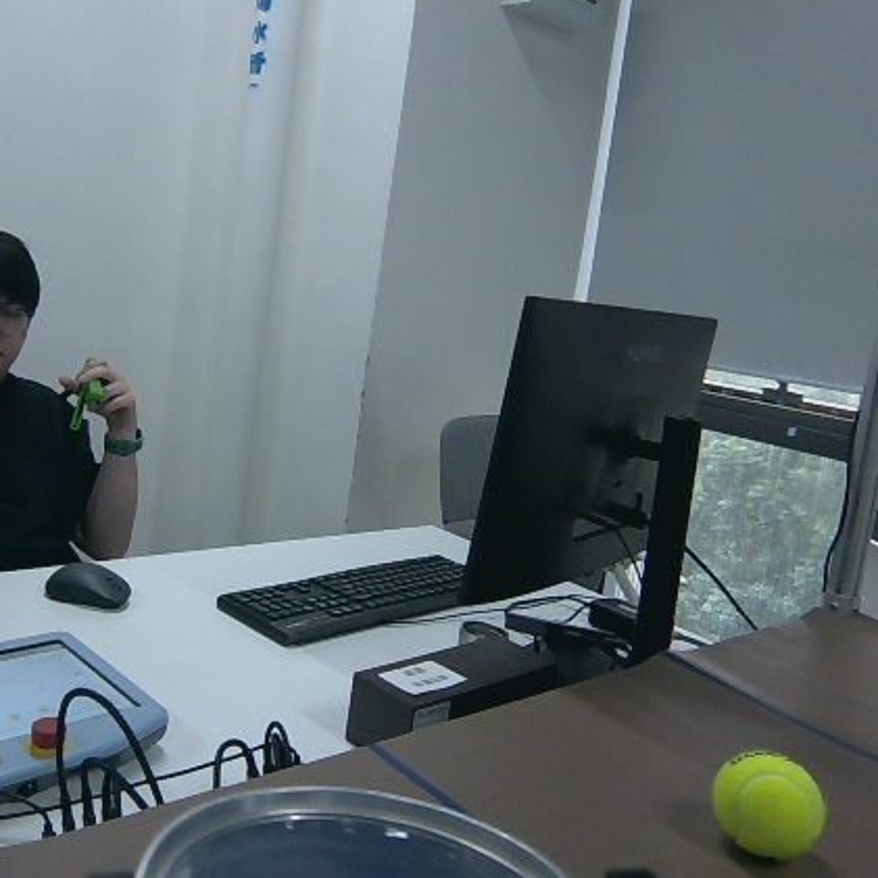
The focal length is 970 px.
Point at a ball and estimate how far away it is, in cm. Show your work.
Location: (770, 810)
Edge pixels: (733, 839), (804, 769)
Apparent span = √((804 - 733)² + (839 - 769)²) = 100 px
Physical span ≈ 6.6 cm
Depth = focal length × physical span / apparent span = 970 × 6.6 / 100 = 64.0 cm
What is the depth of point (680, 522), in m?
1.093
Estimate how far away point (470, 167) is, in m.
2.478
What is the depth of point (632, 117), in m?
2.750
